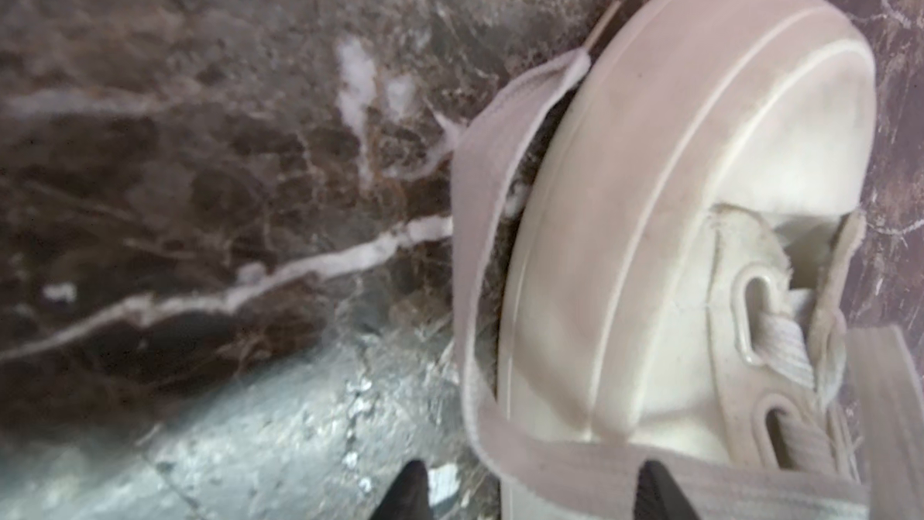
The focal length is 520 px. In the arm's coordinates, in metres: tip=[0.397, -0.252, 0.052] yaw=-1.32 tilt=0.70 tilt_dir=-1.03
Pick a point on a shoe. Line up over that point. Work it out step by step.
Shoe: at (682, 350)
Going straight down, the gripper lands at: (413, 378)
Offset right in the picture: about 0.043 m
Offset up in the picture: about 0.012 m
Picture right, in the arm's axes = (cos(yaw), sin(yaw)) = (cos(-1.32), sin(-1.32)) = (0.248, -0.969)
Picture up, in the arm's axes = (-sin(yaw), cos(yaw)) = (0.969, 0.248)
Move = offset right * picture right + offset up * picture up = 0.043 * (0.248, -0.969) + 0.012 * (0.969, 0.248) = (0.022, -0.039) m
New position = tip + move = (0.397, -0.252) + (0.022, -0.039) = (0.419, -0.291) m
Length of the move = sqrt(0.022^2 + (-0.039)^2) = 0.045 m
Lined up before the move (within 0.02 m)? 0.045 >= 0.02, so no
